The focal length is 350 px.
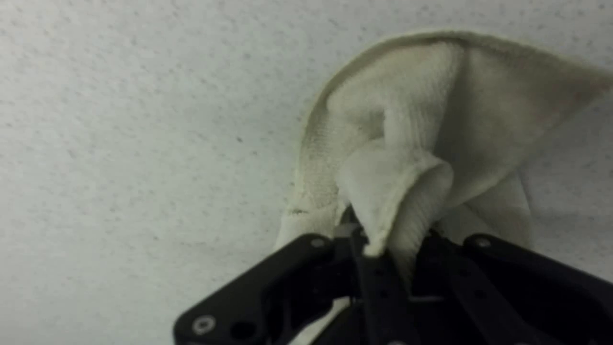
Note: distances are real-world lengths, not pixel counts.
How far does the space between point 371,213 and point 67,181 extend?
175mm

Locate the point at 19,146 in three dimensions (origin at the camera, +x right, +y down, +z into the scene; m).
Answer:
(-0.155, -0.015, 0.189)

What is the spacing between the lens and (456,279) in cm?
9.5

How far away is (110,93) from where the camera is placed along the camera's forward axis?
0.553ft

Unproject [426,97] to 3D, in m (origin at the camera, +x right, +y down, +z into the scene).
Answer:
(0.045, -0.029, 0.133)

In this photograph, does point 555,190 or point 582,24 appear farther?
point 555,190

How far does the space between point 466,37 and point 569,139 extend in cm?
7.3

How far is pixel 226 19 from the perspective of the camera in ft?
0.48

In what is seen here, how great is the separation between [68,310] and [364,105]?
267 mm

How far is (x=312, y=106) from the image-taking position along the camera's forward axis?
16.1 centimetres

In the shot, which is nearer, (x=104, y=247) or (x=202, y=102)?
(x=202, y=102)

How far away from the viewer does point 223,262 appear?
0.729 feet

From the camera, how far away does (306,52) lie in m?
0.15

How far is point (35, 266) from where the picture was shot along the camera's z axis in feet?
0.79

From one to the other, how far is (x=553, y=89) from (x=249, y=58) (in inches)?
4.95

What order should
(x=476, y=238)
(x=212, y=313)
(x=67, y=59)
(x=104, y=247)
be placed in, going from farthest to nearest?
1. (x=104, y=247)
2. (x=67, y=59)
3. (x=476, y=238)
4. (x=212, y=313)

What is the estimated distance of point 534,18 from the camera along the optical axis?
13.6 cm

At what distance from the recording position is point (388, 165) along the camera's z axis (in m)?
0.13

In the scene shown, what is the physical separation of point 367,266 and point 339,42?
0.09m

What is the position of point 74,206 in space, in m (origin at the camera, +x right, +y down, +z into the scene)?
(-0.138, 0.019, 0.208)

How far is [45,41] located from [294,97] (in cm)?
11.4

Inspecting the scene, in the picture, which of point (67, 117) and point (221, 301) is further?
point (67, 117)

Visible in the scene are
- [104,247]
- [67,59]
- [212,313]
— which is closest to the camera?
[212,313]
